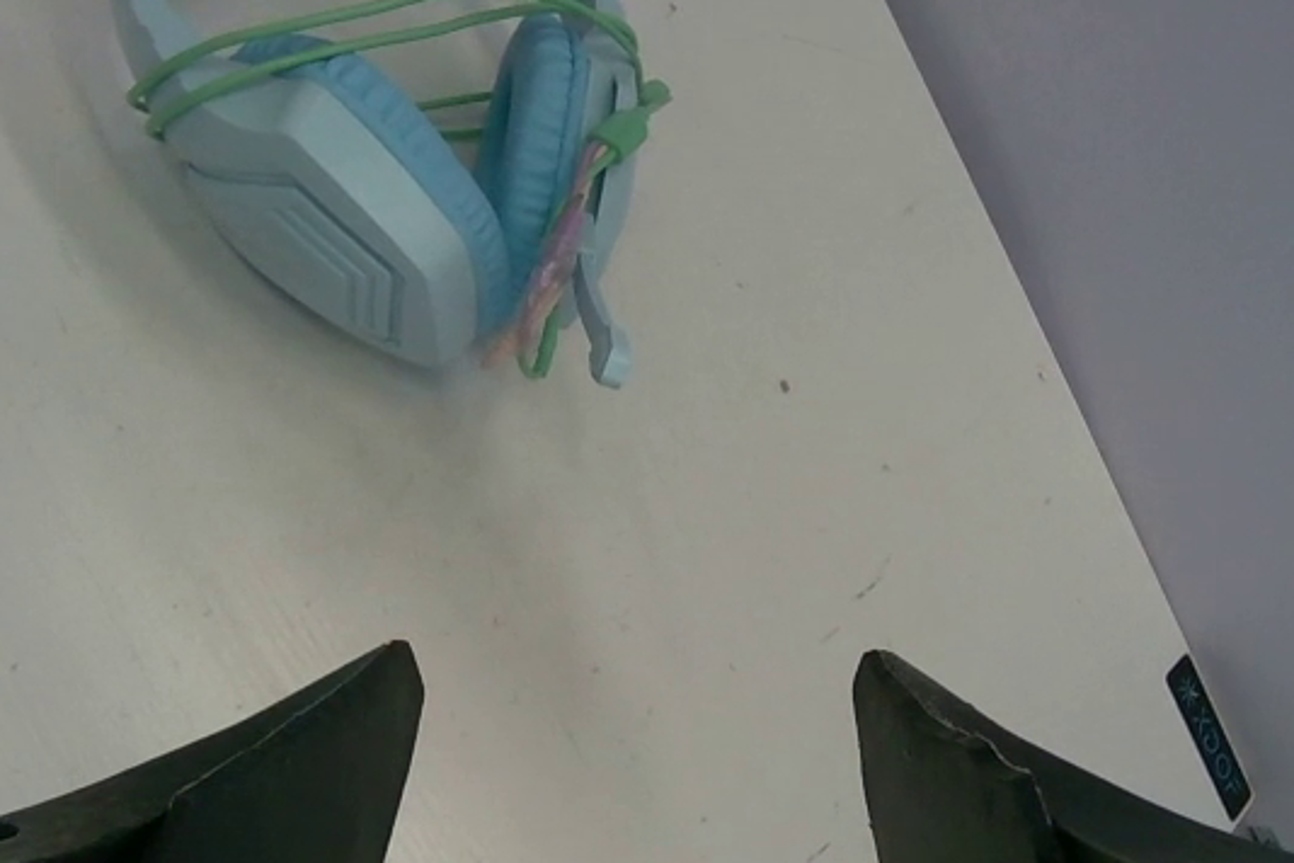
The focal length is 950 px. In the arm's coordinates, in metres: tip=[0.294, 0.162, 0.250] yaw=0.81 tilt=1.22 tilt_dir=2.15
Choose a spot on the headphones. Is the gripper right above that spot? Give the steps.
Headphones: pixel (316, 166)
Going straight down, the gripper lands at: (327, 758)
Gap right in the picture ≈ -0.041 m
Gap up in the picture ≈ 0.164 m
Picture right, in the arm's axes = (cos(yaw), sin(yaw)) = (cos(0.81), sin(0.81)) = (0.689, 0.724)
Picture up, in the arm's axes = (-sin(yaw), cos(yaw)) = (-0.724, 0.689)
Move = gap right × picture right + gap up × picture up = -0.041 × (0.689, 0.724) + 0.164 × (-0.724, 0.689) = (-0.147, 0.083) m
Target = tip + move = (0.294, 0.162) + (-0.147, 0.083) = (0.147, 0.245) m
Distance to move = √((-0.147)² + 0.083²) = 0.169 m
Lined up (within 0.02 m)? 0.169 ≥ 0.02, so no
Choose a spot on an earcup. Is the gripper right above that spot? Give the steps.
Earcup: pixel (531, 149)
Going straight down, the gripper lands at: (327, 758)
Gap right in the picture ≈ 0.026 m
Gap up in the picture ≈ 0.199 m
Picture right, in the arm's axes = (cos(yaw), sin(yaw)) = (cos(0.81), sin(0.81)) = (0.689, 0.724)
Picture up, in the arm's axes = (-sin(yaw), cos(yaw)) = (-0.724, 0.689)
Move = gap right × picture right + gap up × picture up = 0.026 × (0.689, 0.724) + 0.199 × (-0.724, 0.689) = (-0.126, 0.156) m
Target = tip + move = (0.294, 0.162) + (-0.126, 0.156) = (0.168, 0.318) m
Distance to move = √((-0.126)² + 0.156²) = 0.201 m
Lined up (within 0.02 m)? 0.201 ≥ 0.02, so no
